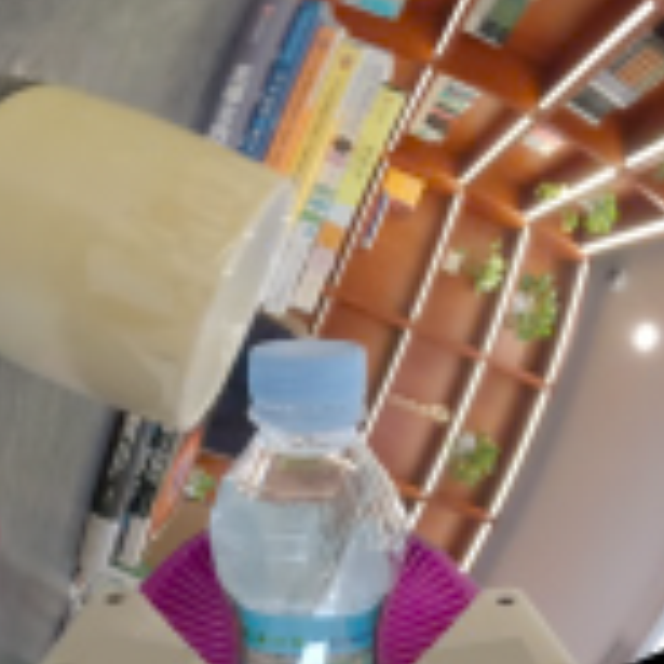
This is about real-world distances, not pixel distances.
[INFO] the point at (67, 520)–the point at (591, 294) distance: 266.5 centimetres.
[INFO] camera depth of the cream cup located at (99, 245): 9.0 centimetres.
